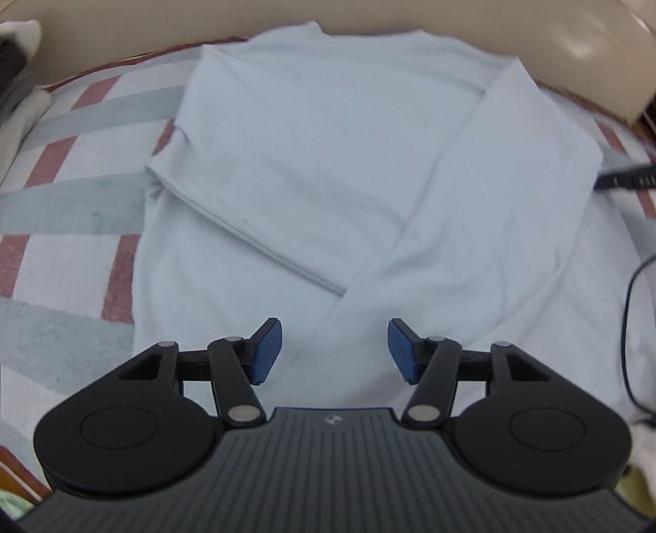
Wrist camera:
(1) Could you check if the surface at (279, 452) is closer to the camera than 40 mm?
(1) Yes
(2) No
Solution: 2
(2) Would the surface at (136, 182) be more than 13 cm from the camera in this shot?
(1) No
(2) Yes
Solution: 2
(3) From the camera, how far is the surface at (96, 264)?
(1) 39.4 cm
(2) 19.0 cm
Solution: 2
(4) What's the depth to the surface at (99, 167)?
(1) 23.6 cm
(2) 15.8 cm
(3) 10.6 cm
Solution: 1
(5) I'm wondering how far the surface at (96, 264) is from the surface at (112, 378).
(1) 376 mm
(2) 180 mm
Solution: 2
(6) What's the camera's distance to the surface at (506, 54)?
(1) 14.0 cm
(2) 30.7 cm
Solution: 2
